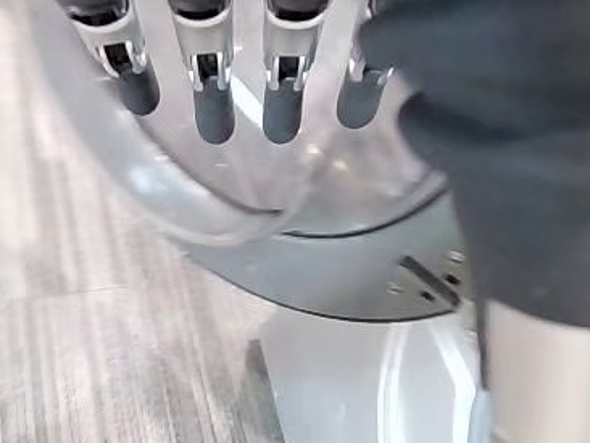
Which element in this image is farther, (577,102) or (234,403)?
(234,403)

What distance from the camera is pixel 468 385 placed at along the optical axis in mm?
349

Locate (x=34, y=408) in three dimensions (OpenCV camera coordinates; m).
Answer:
(-0.280, 0.202, 0.519)

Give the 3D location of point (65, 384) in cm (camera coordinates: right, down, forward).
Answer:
(-25.5, 18.1, 53.8)

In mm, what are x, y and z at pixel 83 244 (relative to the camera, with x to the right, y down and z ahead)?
(-270, 29, 618)

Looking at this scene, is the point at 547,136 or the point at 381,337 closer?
the point at 547,136

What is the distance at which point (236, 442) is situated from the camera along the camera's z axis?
57.3cm

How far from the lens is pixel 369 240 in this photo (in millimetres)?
325

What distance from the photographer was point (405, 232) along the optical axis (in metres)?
0.306

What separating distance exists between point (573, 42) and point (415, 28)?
0.017 m

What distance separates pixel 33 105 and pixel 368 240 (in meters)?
0.582

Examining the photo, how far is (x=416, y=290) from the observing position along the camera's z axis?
1.062 feet

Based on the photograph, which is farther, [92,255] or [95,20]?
[92,255]

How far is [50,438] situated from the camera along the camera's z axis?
1.685 ft

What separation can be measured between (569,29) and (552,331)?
3.6cm

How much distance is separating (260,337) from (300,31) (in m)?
0.560

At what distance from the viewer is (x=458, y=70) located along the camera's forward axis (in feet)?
0.190

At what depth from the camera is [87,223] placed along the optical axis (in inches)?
25.02

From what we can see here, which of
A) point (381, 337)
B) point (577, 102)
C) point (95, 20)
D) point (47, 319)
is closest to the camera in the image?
point (577, 102)

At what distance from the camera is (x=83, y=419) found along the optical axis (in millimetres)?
530

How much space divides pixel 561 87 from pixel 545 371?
0.124 feet

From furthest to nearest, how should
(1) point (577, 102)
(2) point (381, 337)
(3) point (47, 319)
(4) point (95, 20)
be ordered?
(3) point (47, 319) > (2) point (381, 337) > (4) point (95, 20) > (1) point (577, 102)
